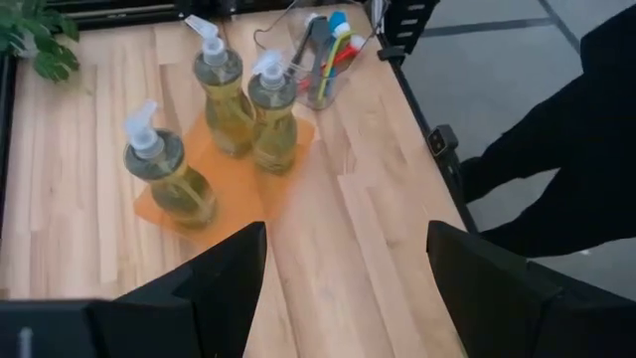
The point at (359,116) is at a depth of 64 cm.
Of the point at (475,113) and the point at (233,218), nearest the camera position is the point at (233,218).
Looking through the camera, the point at (544,62) is about 202 cm away.
The point at (618,253) is at a depth of 149 cm.
Taking depth into account, the point at (573,265) and the point at (544,62) are 130 cm apart.
